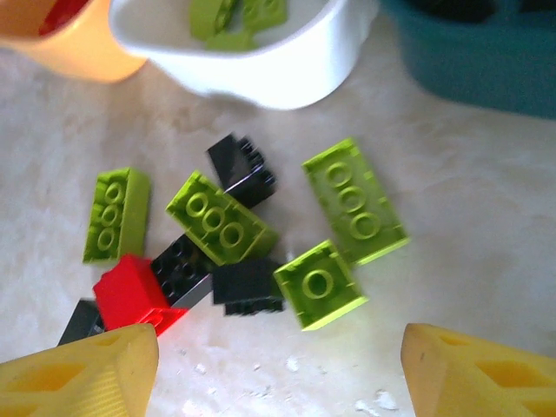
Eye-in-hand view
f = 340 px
find the forward offset of the lime green brick at <317, 282> from the fingertips along the gripper's pointing direction
(Unit: cm) Return JSON. -> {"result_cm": 6.4}
Compute the up-down displacement of the dark teal container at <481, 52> from the gripper's pointing axis in the end effector's frame. (Unit: cm) Return JSON. Positive means up. -> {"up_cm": 7.1}
Distance of the dark teal container from the lens, in cm? Return JSON. -> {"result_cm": 12.4}
How big is the sideways gap from the hand to the dark teal container, and which way, in cm? Return JSON. Use signs: + is right. -> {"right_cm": 7.4}
What's the lateral misalignment of the lime green brick at <317, 282> relative to the jaws, in cm? Return JSON. Use signs: + is right. -> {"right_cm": 1.8}
